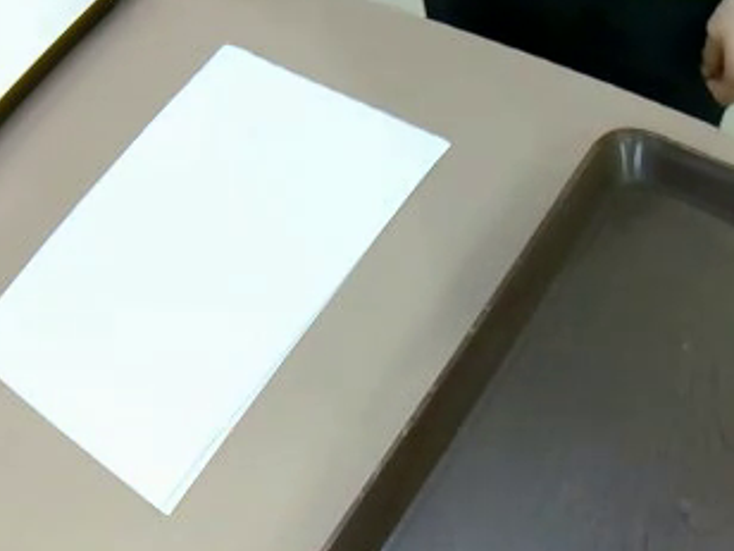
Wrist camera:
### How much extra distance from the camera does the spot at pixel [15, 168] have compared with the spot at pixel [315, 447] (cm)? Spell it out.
seventeen centimetres

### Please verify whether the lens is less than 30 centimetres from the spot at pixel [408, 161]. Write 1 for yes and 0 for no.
0

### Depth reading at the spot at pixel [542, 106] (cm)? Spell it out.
fifty-six centimetres

